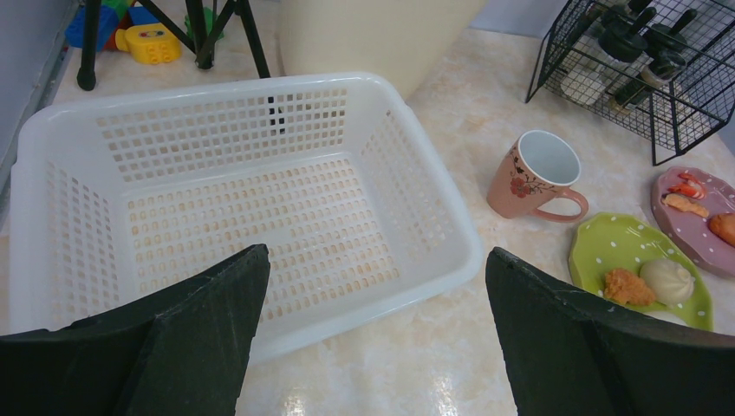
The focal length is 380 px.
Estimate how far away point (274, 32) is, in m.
0.593
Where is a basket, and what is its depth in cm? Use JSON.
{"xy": [260, 216], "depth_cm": 42.0}
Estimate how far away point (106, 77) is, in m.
0.474
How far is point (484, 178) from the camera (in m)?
0.531
